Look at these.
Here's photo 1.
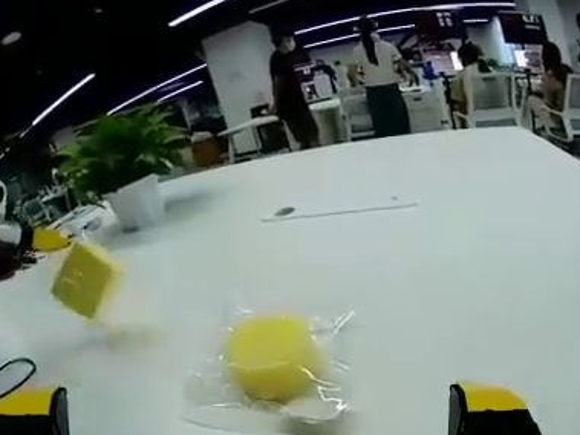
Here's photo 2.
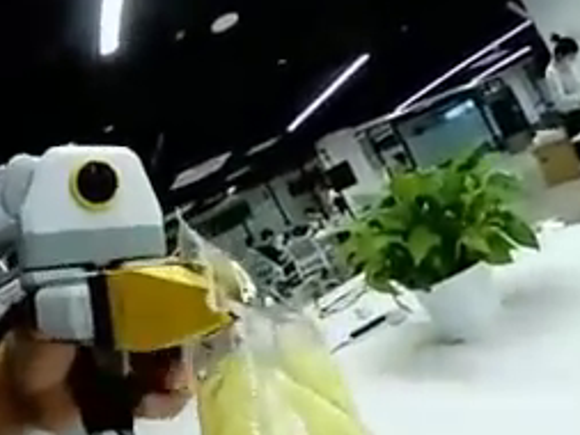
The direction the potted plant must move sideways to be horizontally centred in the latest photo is left.
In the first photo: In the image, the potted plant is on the left.
